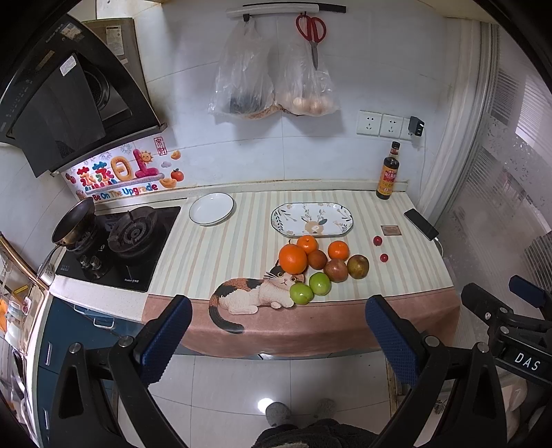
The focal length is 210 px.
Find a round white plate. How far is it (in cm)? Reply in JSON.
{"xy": [211, 208], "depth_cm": 79.4}
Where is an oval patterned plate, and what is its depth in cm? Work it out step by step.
Location: (312, 219)
Endpoints: (270, 221), (353, 219)
Size in pixels = √((353 − 270)² + (221 − 219)²) = 83 px
Physical size ≈ 28.4 cm
Depth = focal length × physical size ÷ size in pixels = 210 × 28.4 ÷ 83 = 71.9 cm
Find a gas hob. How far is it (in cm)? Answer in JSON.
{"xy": [120, 241], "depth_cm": 68.3}
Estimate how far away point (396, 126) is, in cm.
60.9
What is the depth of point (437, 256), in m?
0.586
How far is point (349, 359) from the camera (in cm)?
105.2
